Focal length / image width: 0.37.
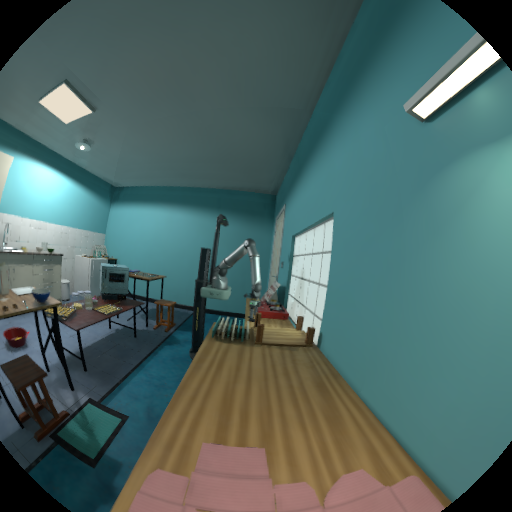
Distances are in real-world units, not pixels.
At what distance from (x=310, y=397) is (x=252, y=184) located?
3508 millimetres

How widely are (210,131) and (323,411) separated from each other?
253.5 cm

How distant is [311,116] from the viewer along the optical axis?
1.440m

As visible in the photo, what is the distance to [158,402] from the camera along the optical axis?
103.5 cm

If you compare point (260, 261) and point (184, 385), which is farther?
point (260, 261)

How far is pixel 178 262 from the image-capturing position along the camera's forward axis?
12.383 feet

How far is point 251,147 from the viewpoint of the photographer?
2190 mm

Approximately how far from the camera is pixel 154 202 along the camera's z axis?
3785 millimetres

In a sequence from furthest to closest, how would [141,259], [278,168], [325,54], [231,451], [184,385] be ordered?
[141,259], [278,168], [325,54], [184,385], [231,451]

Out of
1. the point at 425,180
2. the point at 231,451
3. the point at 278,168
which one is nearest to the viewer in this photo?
the point at 231,451

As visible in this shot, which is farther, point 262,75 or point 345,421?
point 262,75

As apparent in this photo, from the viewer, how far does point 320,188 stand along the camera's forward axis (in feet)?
3.891

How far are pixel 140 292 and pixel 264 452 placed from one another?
4.376m

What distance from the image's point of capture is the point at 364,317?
0.566 m

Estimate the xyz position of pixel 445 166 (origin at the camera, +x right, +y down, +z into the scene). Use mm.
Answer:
(441, -208, 247)

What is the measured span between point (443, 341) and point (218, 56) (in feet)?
6.178

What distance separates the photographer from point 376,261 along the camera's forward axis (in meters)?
0.548

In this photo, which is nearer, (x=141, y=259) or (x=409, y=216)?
(x=409, y=216)

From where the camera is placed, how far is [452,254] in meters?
0.248

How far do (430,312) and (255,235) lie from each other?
3626mm

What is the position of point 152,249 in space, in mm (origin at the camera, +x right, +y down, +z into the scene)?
(-2275, -143, 3757)

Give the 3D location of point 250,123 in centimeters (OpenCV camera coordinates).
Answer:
(-5.9, -142.1, 169.8)

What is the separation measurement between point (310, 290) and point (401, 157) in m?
1.037
